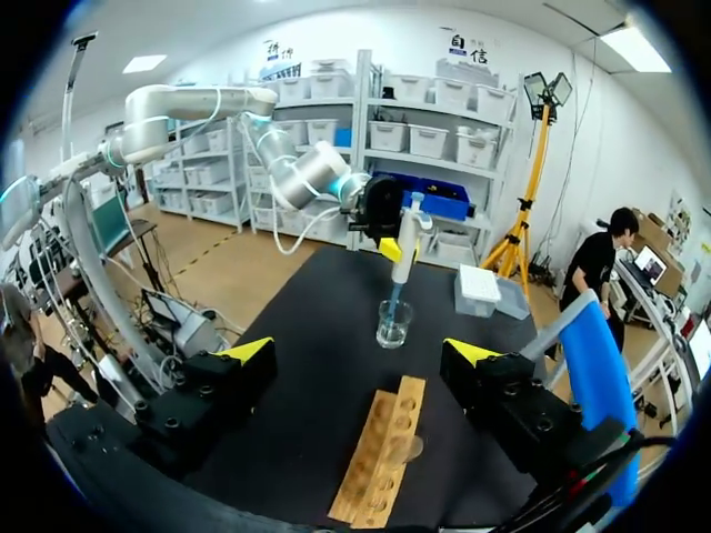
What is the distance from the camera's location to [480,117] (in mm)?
1279

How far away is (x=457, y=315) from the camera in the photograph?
532 millimetres

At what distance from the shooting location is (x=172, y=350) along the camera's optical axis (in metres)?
0.83

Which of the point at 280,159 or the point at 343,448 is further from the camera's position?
the point at 280,159

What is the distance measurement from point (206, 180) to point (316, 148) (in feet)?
8.89

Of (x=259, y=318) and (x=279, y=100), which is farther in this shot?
(x=279, y=100)

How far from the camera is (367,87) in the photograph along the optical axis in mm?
1406

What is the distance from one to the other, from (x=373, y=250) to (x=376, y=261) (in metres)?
1.39

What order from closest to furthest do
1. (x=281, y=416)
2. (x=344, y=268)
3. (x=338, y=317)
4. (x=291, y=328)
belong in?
(x=281, y=416)
(x=291, y=328)
(x=338, y=317)
(x=344, y=268)

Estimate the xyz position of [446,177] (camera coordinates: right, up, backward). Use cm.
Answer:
(83.5, 80.1, -207.8)

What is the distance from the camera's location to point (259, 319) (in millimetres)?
491

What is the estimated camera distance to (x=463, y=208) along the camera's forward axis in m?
1.60

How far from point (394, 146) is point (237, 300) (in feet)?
5.51

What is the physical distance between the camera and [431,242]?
1.95 m

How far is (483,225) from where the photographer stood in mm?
1704

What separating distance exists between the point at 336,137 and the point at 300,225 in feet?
2.95

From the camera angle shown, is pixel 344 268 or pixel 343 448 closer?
pixel 343 448

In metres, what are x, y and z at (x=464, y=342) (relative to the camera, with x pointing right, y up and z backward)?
(0.233, -0.185, -0.462)

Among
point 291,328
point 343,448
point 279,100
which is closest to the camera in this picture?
point 343,448

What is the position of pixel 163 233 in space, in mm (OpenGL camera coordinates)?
(-2734, 359, -2409)

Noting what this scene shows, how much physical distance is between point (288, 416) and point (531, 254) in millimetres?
2665

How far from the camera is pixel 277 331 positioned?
0.47 m

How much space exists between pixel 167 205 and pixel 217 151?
1.97 m
